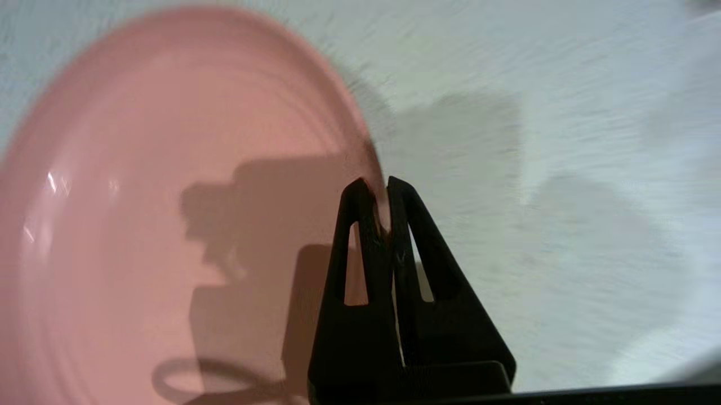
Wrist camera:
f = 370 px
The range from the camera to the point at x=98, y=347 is 17.8 cm.
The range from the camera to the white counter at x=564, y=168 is 17.4 cm.
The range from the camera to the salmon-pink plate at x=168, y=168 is 18.2 cm.
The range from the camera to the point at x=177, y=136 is 18.0 cm.
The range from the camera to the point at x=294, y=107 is 16.6 cm.
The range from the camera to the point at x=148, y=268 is 18.2 cm.
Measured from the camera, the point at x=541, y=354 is 16.2 cm away.
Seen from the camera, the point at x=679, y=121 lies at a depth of 17.7 cm.
